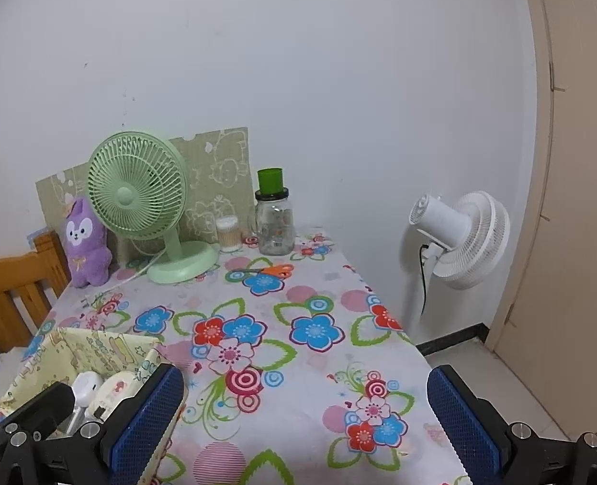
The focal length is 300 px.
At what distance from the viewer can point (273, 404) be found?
306mm

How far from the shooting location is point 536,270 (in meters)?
0.900

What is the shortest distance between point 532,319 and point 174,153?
136.1cm

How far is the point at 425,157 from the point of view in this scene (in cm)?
80.1

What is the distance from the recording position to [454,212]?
69.5 centimetres

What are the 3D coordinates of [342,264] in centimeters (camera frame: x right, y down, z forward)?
(9.0, 4.4, 60.2)

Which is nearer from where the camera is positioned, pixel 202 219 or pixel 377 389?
pixel 377 389

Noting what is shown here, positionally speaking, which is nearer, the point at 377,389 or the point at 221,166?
the point at 377,389

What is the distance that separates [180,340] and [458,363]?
4.101 feet

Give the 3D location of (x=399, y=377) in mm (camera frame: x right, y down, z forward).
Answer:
(128, 167, 326)

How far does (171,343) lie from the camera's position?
0.409 metres

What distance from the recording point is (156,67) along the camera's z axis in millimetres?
544

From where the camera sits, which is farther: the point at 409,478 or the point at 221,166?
the point at 221,166

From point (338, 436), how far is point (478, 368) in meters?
1.211

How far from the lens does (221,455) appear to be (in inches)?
9.52

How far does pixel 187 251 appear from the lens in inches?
25.80

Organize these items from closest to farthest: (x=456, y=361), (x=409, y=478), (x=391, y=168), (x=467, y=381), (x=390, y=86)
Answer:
(x=409, y=478), (x=390, y=86), (x=391, y=168), (x=467, y=381), (x=456, y=361)

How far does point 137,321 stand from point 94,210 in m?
0.242

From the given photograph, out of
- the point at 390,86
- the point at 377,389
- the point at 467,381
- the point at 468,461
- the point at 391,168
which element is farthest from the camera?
the point at 467,381

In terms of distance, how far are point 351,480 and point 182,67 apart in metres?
0.798

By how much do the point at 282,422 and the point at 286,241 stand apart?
412mm

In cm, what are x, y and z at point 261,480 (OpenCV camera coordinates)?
(-3.9, 22.9, 21.6)

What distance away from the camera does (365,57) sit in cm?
64.7
